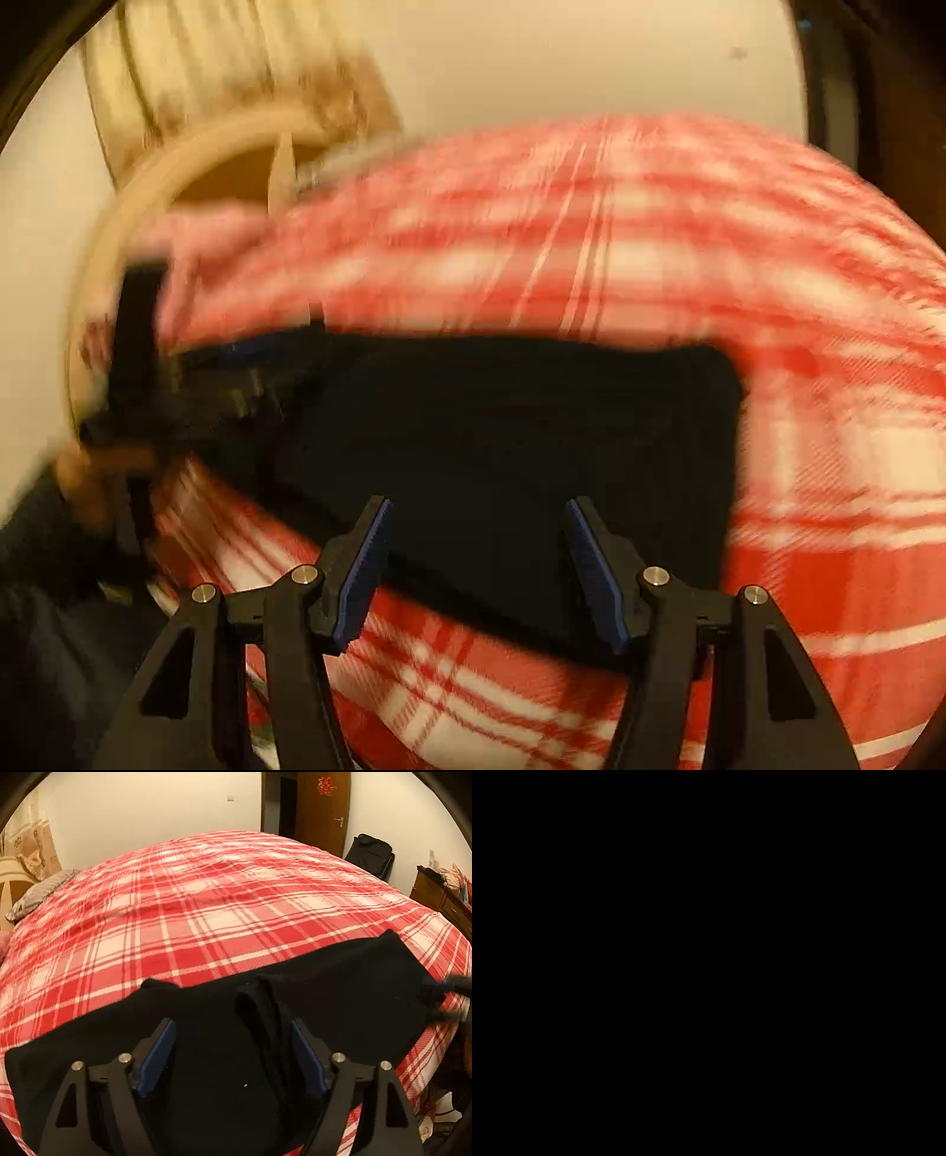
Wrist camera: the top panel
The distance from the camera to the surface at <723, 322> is 18.2 centimeters.
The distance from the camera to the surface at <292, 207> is 117.2 centimeters.
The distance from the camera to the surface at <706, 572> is 10.2 centimeters.
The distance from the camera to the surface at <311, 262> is 50.5 centimeters.
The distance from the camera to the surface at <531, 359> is 19.0 centimeters.
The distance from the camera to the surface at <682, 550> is 11.0 centimeters.
